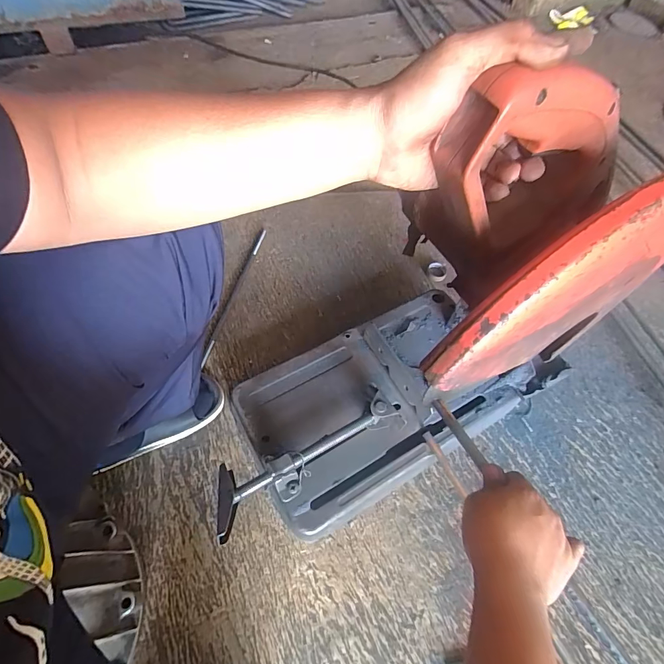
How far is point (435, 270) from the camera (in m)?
0.866
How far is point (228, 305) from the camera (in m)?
0.807
